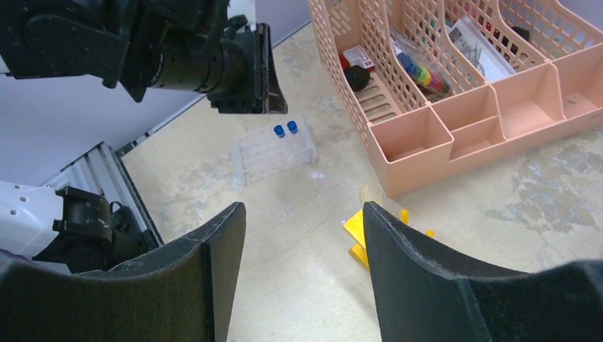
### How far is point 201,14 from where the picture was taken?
Somewhere near 23.4cm.

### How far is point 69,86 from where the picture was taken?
Somewhere near 53.8cm.

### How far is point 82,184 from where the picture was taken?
Somewhere near 58.5cm.

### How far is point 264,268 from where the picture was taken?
Somewhere near 42.2cm.

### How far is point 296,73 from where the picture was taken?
Somewhere near 61.6cm.

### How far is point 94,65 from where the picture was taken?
Somewhere near 22.0cm.

